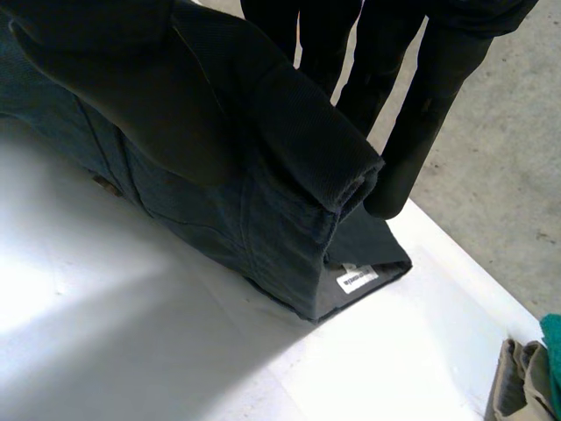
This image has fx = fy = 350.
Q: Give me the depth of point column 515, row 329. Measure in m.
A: About 0.485 m.
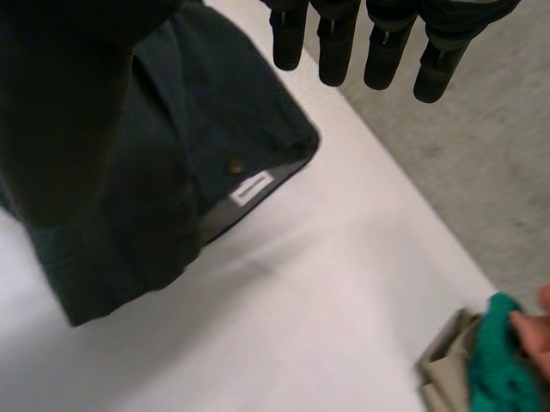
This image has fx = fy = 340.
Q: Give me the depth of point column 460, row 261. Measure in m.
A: About 0.594 m.
